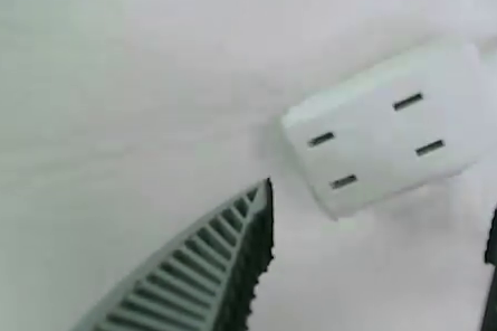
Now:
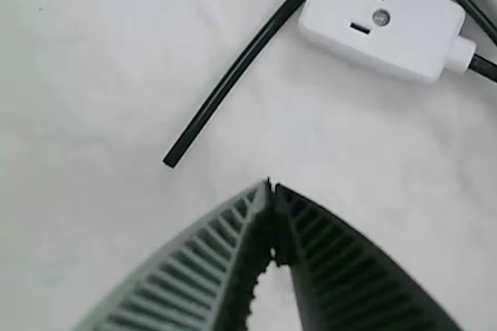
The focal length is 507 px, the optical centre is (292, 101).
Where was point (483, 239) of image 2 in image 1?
out of view
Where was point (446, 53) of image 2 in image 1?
moved
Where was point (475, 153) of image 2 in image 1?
out of view
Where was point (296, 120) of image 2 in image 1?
out of view
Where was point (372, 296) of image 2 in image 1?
on the gripper
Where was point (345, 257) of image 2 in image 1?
on the gripper
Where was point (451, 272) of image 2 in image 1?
out of view
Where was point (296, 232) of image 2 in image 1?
on the gripper
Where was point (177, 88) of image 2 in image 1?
out of view
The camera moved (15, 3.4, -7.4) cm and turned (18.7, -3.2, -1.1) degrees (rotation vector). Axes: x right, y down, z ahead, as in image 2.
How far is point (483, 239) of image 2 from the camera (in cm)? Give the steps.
In image 1: out of view, so can't triangulate
Estimated depth: about 16.7 cm
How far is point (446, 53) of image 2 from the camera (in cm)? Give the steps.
In image 1: it moved, so can't triangulate
Estimated depth: about 15.4 cm
